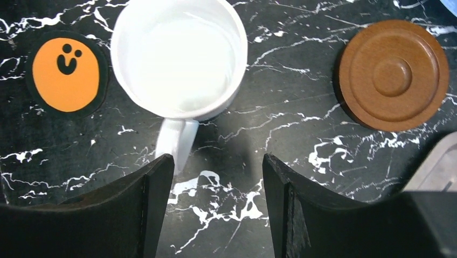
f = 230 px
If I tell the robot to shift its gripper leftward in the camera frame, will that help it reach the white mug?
yes

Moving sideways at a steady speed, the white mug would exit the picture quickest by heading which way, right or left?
left

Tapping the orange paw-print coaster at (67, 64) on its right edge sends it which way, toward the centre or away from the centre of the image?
away from the centre

